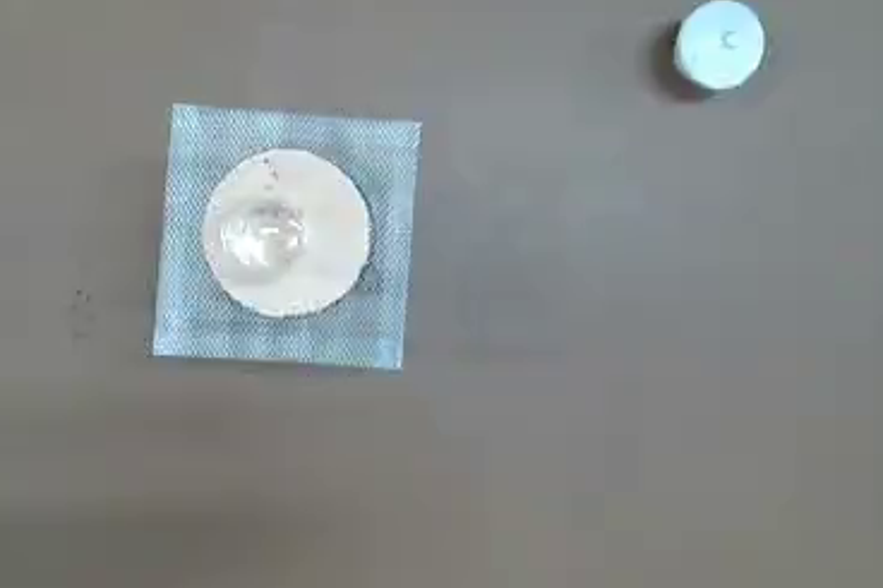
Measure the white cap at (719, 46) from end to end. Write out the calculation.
Actual size ≈ 5.1 cm
Endpoints: (719, 1), (719, 90)
Apparent size = 90 − 1 = 89 px
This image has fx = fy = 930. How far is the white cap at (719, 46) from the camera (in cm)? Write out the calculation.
Depth = focal length × actual size ÷ apparent size = 930 × 5.1 ÷ 89 = 53.3 cm
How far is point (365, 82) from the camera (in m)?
0.59
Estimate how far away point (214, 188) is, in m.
0.46
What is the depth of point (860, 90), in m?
0.58
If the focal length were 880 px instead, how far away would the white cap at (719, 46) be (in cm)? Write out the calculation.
Depth = focal length × actual size ÷ apparent size = 880 × 5.1 ÷ 89 = 50.4 cm
